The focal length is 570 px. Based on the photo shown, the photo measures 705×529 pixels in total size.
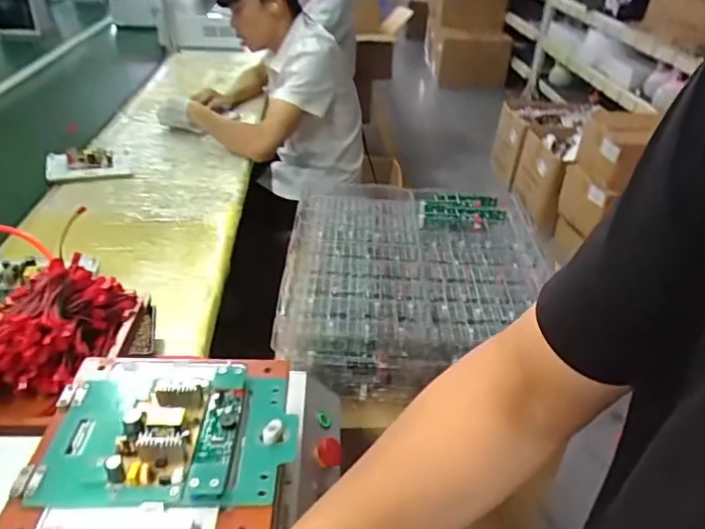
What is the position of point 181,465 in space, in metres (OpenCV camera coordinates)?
(-0.136, 0.160, 0.458)

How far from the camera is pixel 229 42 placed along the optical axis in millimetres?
2098

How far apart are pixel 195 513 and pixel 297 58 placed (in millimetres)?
1299

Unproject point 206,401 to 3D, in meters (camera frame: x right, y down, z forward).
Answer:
(-0.134, 0.126, 0.530)

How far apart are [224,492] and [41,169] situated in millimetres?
1128

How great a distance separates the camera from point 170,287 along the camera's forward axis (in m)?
1.047

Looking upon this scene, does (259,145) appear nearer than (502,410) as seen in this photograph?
No

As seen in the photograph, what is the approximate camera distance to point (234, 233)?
1.193 m

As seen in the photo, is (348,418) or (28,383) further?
(348,418)

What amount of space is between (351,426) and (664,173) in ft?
1.817

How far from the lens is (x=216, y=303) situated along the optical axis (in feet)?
3.317

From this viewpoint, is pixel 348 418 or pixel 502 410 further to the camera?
pixel 348 418

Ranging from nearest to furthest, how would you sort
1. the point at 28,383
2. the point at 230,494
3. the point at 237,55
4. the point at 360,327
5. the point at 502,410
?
the point at 502,410
the point at 230,494
the point at 28,383
the point at 360,327
the point at 237,55

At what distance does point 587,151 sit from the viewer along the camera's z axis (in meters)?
2.395

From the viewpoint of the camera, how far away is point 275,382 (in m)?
0.542

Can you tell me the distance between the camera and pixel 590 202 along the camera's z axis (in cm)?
235.7

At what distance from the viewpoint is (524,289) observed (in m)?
0.781

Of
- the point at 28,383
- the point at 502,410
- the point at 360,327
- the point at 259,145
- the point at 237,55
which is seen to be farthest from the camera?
the point at 237,55

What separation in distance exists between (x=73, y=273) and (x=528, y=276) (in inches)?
23.04

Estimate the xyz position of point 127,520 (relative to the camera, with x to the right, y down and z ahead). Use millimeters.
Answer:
(-166, 190, 429)

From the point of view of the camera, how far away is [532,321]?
36.2 cm

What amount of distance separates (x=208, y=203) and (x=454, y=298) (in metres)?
0.695

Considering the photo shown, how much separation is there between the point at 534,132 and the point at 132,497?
105.94 inches
